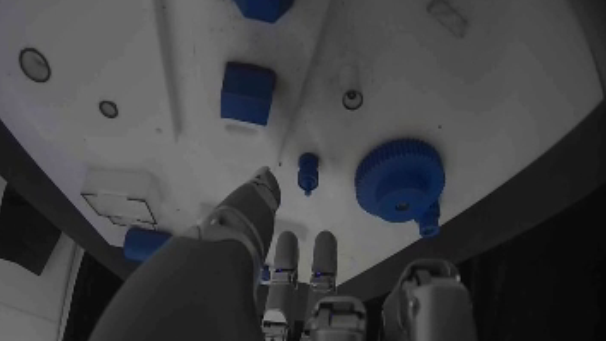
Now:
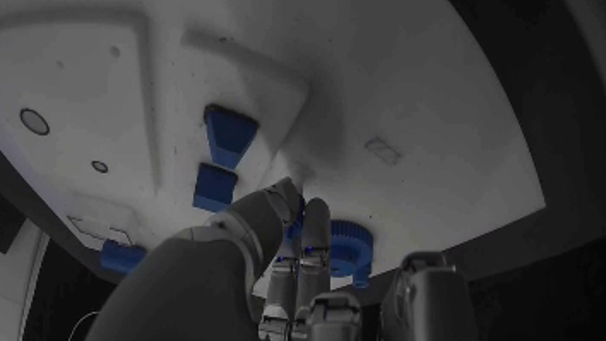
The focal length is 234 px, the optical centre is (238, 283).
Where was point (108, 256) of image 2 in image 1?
[133, 247]
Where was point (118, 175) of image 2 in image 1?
[130, 115]
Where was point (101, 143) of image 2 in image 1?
[107, 69]
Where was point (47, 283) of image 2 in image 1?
[82, 302]
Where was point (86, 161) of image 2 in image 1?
[93, 106]
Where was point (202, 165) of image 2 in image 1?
[229, 65]
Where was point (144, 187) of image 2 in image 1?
[162, 127]
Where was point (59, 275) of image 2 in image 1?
[93, 293]
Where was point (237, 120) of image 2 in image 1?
out of view
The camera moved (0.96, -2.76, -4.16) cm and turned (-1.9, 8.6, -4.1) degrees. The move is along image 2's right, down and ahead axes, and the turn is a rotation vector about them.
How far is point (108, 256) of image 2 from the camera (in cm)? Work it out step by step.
In image 1: (133, 247)
Lens distortion: too large to triangulate
Depth ≈ 28.9 cm
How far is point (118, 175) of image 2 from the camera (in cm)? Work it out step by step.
In image 1: (130, 115)
Lens distortion: too large to triangulate
Depth ≈ 14.7 cm
